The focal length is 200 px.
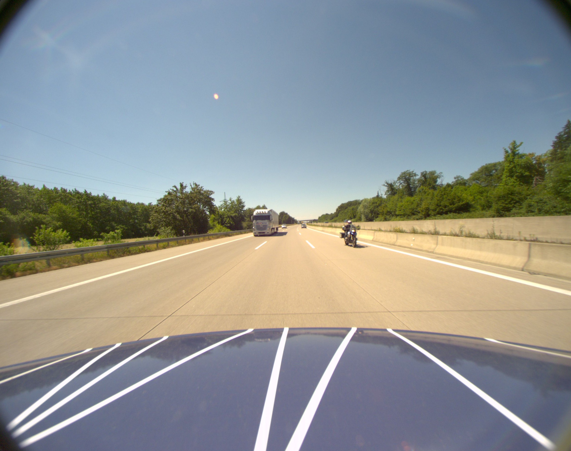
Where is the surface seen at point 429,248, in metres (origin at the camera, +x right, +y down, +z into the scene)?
(6.95, 0.99, 9.76)

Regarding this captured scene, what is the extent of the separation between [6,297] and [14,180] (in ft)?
298

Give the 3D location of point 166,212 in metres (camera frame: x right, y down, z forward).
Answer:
(-15.70, -1.95, 26.21)

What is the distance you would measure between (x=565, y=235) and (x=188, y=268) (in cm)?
1338

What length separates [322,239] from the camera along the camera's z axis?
2064 cm

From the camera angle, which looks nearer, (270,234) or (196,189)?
(270,234)

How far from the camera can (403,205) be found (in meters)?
56.1

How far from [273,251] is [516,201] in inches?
1457

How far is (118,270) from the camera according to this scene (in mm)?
8142

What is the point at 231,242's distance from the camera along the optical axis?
793 inches

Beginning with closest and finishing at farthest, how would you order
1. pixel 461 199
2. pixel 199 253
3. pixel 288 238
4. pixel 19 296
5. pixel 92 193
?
pixel 19 296
pixel 199 253
pixel 288 238
pixel 461 199
pixel 92 193

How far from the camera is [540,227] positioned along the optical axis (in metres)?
7.30

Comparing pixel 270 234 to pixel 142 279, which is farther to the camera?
pixel 270 234

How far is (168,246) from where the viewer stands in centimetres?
1598

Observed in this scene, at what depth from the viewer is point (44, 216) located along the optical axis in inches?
2176

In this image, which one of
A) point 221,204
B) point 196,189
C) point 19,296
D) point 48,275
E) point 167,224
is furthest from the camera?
point 221,204

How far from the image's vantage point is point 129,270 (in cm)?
799

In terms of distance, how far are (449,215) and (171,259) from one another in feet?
155

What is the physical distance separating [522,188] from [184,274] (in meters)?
43.6

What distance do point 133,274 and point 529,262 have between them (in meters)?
12.6

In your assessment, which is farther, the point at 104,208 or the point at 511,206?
the point at 104,208

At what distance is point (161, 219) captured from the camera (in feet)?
87.3

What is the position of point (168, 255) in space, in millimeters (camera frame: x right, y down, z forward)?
(-6870, 1650, 11679)
